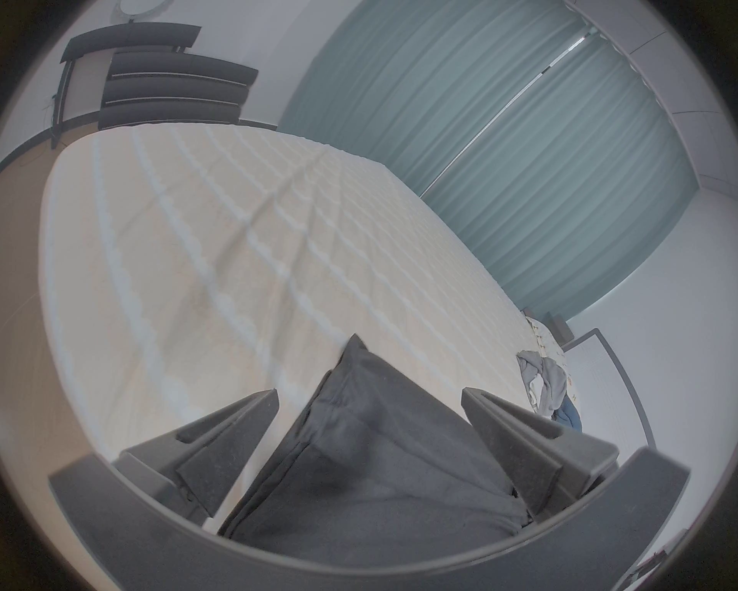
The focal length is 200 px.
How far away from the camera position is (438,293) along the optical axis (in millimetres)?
437

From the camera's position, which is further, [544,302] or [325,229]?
[544,302]

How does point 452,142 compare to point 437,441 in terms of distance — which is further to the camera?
point 452,142

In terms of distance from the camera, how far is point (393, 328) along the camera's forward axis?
273 mm

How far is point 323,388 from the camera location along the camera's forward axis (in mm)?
156

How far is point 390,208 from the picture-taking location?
59.8 cm

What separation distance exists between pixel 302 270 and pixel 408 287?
0.21 meters

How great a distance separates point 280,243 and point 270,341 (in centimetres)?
12.8

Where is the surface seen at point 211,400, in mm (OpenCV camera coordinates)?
(-106, 71, 102)

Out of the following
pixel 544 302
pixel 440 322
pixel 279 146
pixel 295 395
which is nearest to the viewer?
pixel 295 395

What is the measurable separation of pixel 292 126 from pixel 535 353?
248.8 cm

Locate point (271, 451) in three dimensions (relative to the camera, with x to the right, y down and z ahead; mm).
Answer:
(-67, 108, 107)

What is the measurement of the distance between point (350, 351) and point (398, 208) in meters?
0.61

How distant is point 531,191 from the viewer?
3.529 feet

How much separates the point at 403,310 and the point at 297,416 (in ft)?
0.72

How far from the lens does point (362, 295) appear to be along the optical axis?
271 mm

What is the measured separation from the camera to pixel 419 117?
3.724 feet

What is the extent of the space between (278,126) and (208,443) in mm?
2479

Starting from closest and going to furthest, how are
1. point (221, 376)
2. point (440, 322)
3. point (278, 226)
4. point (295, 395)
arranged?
point (221, 376) → point (295, 395) → point (278, 226) → point (440, 322)

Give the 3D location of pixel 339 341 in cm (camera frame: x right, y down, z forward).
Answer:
(-3.2, 4.8, 20.6)

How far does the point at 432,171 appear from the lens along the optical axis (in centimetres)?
130.7

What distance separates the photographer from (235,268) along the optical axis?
17.4 centimetres
